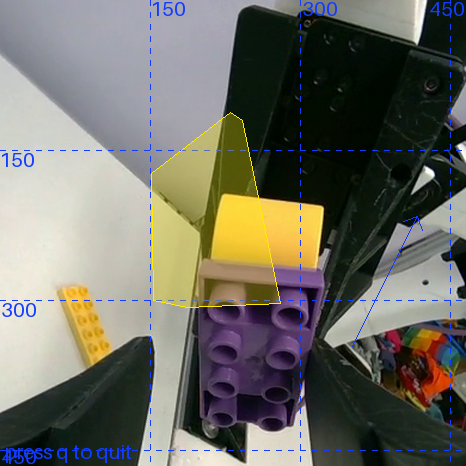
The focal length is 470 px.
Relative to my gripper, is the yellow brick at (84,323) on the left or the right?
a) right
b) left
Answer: b) left
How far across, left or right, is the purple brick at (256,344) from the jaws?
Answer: 0.9cm right
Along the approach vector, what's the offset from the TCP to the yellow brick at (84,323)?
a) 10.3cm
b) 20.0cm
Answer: b) 20.0cm
